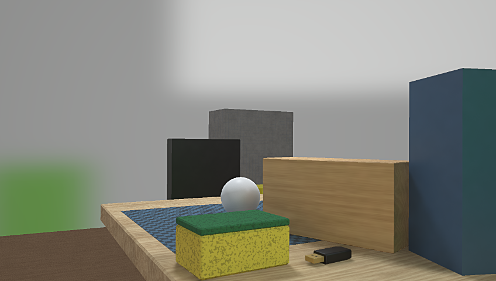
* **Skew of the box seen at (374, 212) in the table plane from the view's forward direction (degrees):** 49
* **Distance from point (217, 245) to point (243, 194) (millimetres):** 234
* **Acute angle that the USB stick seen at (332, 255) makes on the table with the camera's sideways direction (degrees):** 33
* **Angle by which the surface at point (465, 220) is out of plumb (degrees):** 0
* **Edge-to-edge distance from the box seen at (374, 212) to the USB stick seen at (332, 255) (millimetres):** 38
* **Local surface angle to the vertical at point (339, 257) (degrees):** 1
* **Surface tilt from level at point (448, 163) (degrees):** 90
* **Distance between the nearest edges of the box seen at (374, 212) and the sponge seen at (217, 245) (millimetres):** 77
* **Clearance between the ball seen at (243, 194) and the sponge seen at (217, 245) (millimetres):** 150
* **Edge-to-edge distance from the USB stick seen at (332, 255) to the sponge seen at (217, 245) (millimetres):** 15
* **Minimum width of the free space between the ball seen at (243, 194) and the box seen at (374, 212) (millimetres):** 48
